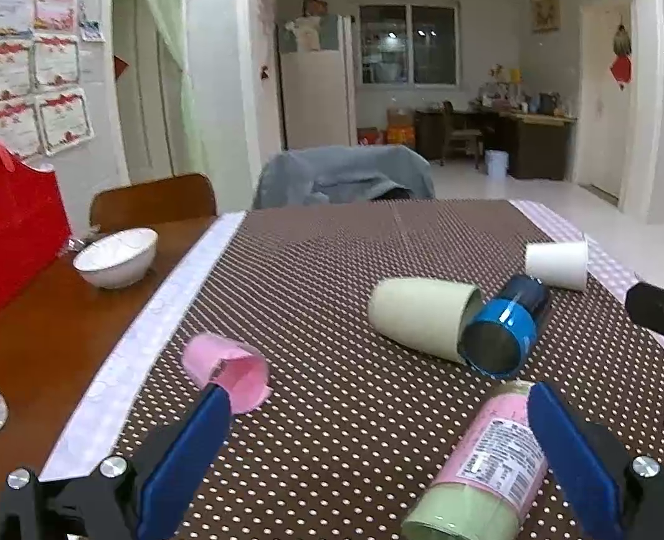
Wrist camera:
**Question:** Which has the larger depth value, the white paper cup located at (557, 263) or the blue cup located at (505, 332)?
**Answer:** The white paper cup.

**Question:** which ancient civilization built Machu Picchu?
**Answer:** the Inca

**Question:** Let me know the depth of the grey cover located at (343, 173).
**Answer:** About 1081 millimeters.

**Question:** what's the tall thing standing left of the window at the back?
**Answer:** It looks like a refrigerator.

**Question:** Can you estimate how far the grey cover located at (343, 173) is from the cream cup located at (424, 318)?
**Answer:** About 796 millimeters.

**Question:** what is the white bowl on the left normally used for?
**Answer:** holding food or soup

**Question:** I need to know if the cream cup located at (424, 318) is closer than 200 millimeters to the camera.
**Answer:** No.

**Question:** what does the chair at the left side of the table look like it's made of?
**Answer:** It looks like it's made of brown wood.

